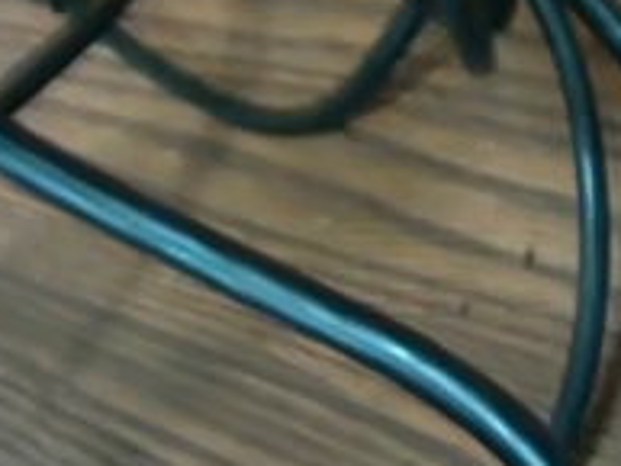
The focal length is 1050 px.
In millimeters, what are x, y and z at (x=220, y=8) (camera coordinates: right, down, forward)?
(-15, -41, 203)

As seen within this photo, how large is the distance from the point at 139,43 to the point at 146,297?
0.051 metres

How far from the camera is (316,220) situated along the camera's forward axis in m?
0.173

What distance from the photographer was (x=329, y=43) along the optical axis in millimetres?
181

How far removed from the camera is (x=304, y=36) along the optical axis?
0.186 m

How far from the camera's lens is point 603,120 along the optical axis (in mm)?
141

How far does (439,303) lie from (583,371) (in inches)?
1.13

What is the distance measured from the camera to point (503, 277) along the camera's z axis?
0.146m

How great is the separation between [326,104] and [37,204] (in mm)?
77

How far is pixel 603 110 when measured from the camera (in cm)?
14.2

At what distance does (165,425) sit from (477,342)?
0.063 meters

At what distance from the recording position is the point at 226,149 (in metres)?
0.192

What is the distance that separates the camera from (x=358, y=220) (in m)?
0.167

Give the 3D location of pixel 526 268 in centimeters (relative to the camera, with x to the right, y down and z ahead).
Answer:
(3.0, 0.5, 14.4)

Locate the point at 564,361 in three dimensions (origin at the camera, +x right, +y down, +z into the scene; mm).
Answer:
(34, 17, 136)

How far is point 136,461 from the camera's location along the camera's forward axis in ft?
0.612

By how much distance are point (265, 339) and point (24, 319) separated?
0.210 feet

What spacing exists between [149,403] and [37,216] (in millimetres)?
54

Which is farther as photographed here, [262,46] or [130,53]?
[130,53]
